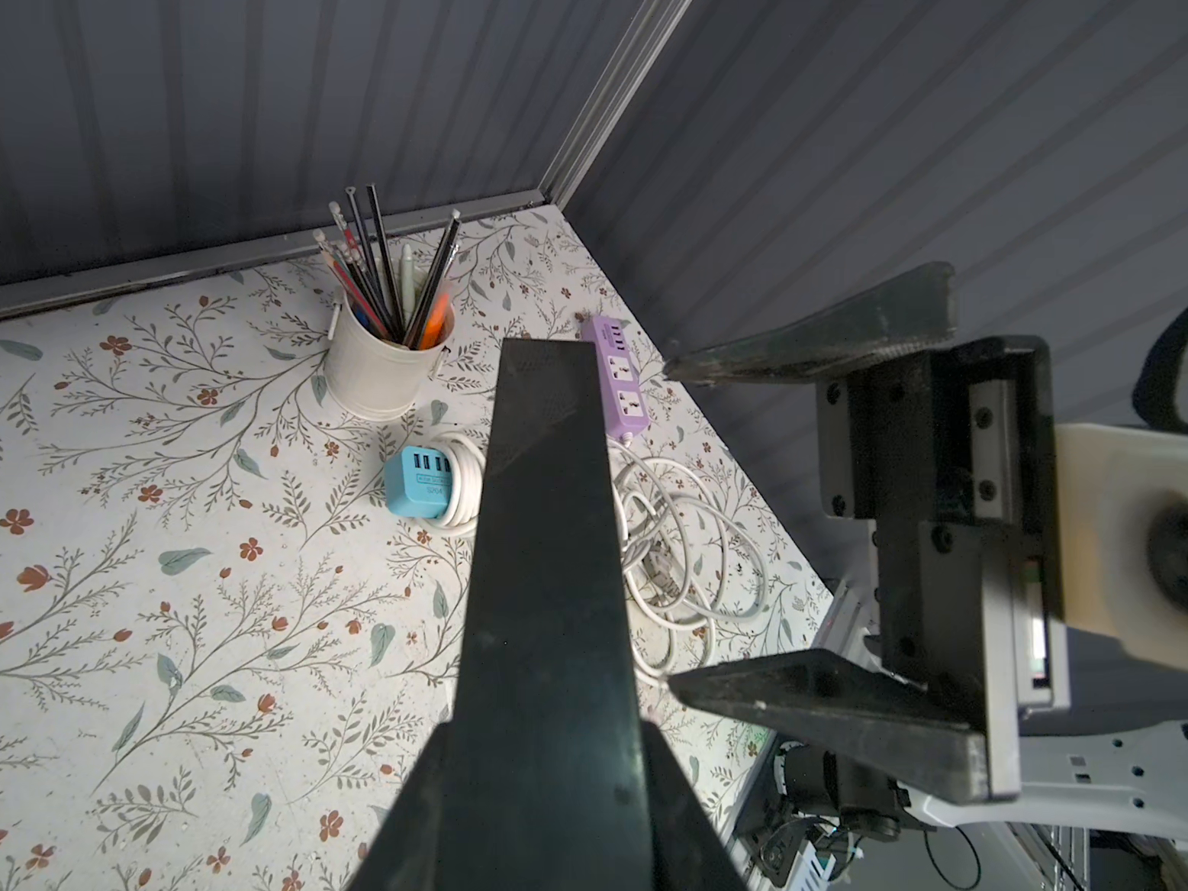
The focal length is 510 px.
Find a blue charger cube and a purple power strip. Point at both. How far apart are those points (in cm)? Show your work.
Blue charger cube: pixel (423, 483), depth ≈ 43.3 cm
Purple power strip: pixel (622, 382), depth ≈ 66.5 cm
Difference across the image ≈ 23.3 cm
Depth difference = 66.5 - 43.3 = 23.2 cm
Straight-line distance = √(difference across the image² + depth difference²) = √(23.3² + 23.2²) = 32.9 cm
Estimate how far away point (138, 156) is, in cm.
40.0
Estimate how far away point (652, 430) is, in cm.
70.2
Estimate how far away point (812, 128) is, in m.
0.584
